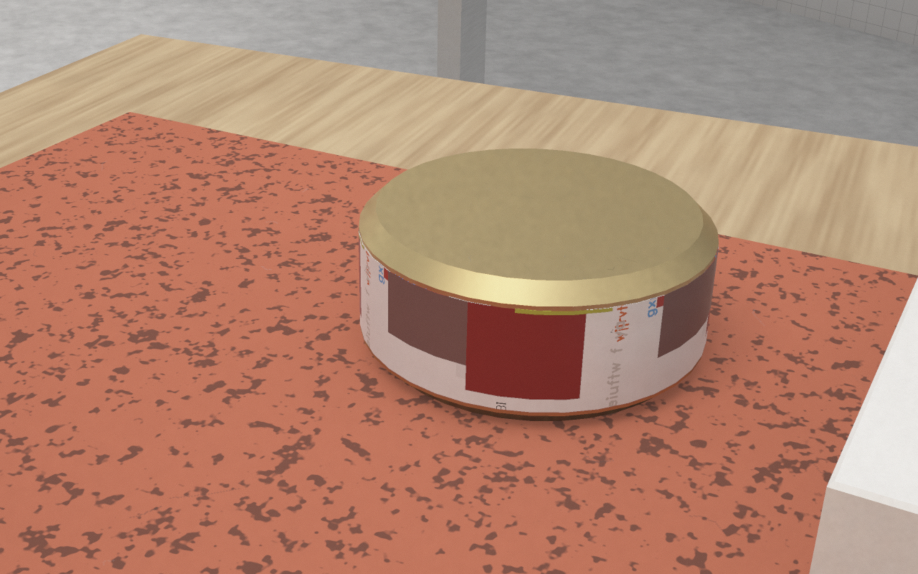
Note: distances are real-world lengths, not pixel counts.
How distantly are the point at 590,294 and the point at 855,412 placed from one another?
72 millimetres

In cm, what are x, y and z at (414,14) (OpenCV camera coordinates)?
(-12.7, -78.4, 347.0)

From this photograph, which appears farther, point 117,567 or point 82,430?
point 82,430

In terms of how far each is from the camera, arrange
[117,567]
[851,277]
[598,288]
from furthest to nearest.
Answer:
[851,277]
[598,288]
[117,567]

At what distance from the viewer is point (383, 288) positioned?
10.58 inches

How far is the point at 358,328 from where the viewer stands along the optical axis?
0.993 feet

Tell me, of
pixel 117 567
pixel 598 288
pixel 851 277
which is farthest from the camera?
pixel 851 277

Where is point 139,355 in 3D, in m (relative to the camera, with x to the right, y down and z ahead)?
(-0.076, 0.016, 0.288)

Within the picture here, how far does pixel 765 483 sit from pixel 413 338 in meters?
0.08

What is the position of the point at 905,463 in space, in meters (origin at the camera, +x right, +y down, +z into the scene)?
(0.065, 0.026, 0.175)

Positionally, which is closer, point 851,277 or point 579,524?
point 579,524

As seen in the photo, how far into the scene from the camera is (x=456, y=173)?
30.3 cm

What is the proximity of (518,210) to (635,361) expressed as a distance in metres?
0.05

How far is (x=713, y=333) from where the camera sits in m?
0.30

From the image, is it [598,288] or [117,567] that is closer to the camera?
[117,567]

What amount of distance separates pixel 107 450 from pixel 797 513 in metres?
0.14

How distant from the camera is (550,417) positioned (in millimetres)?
263

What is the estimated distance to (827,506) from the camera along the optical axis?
0.17m

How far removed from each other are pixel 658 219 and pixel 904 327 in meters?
0.08

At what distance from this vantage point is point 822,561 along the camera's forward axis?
176mm

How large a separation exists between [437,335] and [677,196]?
7.3cm

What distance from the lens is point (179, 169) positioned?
1.290 feet

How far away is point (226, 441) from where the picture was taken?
0.26 meters
